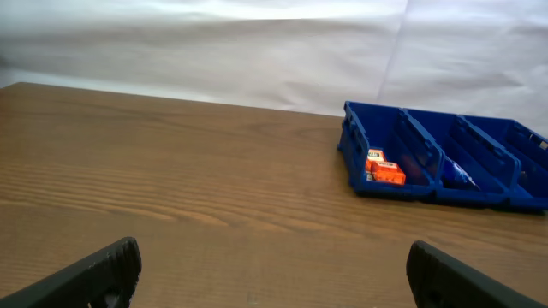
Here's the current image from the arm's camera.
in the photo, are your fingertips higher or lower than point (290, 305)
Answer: Higher
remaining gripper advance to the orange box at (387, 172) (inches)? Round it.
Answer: 10 in
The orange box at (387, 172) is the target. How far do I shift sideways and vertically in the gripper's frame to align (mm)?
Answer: Right 144 mm and down 113 mm
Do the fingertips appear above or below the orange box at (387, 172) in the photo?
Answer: Below
